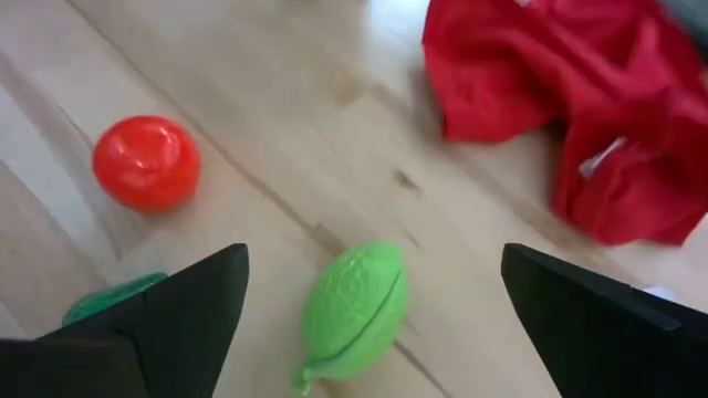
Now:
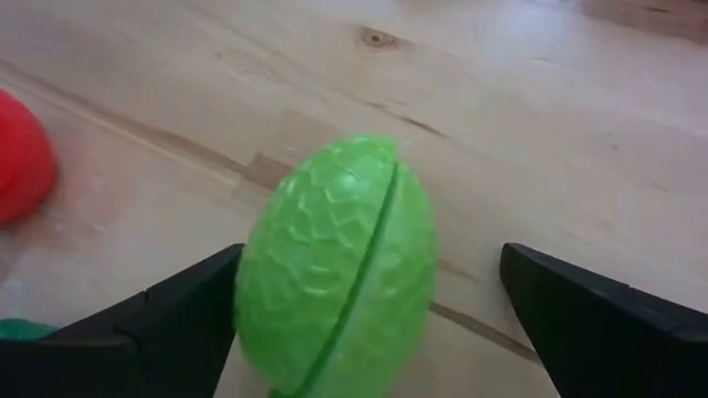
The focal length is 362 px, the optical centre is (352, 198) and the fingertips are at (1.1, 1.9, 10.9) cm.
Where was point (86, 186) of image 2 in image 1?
[209, 202]
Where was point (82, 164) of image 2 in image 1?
[209, 187]
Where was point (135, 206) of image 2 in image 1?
[236, 225]
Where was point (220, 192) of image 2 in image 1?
[291, 236]
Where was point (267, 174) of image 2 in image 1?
[322, 237]
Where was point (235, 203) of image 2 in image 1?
[297, 247]
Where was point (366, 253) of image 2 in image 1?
[380, 305]
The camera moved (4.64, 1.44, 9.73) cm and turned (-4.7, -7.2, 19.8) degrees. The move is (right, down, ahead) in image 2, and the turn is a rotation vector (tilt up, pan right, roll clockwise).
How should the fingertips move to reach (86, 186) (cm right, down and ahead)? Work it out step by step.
In image 1: (209, 202)
Lens distortion: small
With the camera's turn undone = (209, 202) rotated by (4.7, 7.2, -19.8) degrees = (263, 212)
Shift in x = 263 − 86 = 177 px
Pixels from centre = 263 − 352 = -89 px
Depth = (focal length × move right − pixels from centre × move ahead) ÷ shift = (362 × 4.64 − (-89) × 9.73) ÷ 177 = (1679.68 − (-865.97)) ÷ 177 = 2545.65 ÷ 177 = 14.4 cm
Right of the camera = (x − centre x) × depth ÷ focal length = (86 − 352) × 14.4 ÷ 362 = -10.6 cm
Down from the camera = (y − centre y) × depth ÷ focal length = (186 − 198) × 14.4 ÷ 362 = -0.5 cm
From the fingertips = (right, down, depth) − fingertips = (-10.6, -0.5, 14.4) − (1.1, 1.9, 10.9) = (-11.7, -2.4, 3.5) cm
Is that point where the fingertips would close? no
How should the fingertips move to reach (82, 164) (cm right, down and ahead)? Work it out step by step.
In image 1: (209, 187)
Lens distortion: small
With the camera's turn undone = (209, 187) rotated by (4.7, 7.2, -19.8) degrees = (258, 198)
Shift in x = 258 − 82 = 176 px
Pixels from centre = 258 − 352 = -94 px
Depth = (focal length × move right − pixels from centre × move ahead) ÷ shift = (362 × 4.64 − (-94) × 9.73) ÷ 176 = (1679.68 − (-914.62)) ÷ 176 = 2594.3 ÷ 176 = 14.7 cm
Right of the camera ≈ -11.1 cm
Down from the camera ≈ -1.4 cm
From the fingertips = (right, down, depth) − fingertips = (-11.1, -1.4, 14.7) − (1.1, 1.9, 10.9) = (-12.2, -3.3, 3.8) cm
Is that point where the fingertips would close? no
